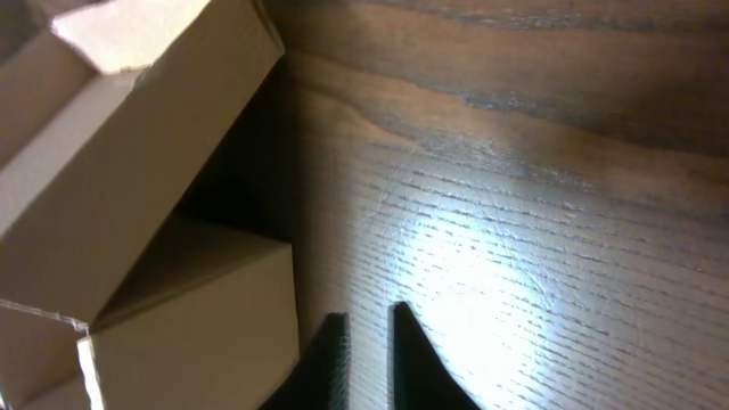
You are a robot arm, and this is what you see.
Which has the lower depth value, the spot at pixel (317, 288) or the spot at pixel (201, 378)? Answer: the spot at pixel (201, 378)
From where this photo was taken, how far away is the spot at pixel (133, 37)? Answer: 211 millimetres
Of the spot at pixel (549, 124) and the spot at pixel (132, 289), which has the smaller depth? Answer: the spot at pixel (549, 124)
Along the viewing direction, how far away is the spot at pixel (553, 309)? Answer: 132 millimetres
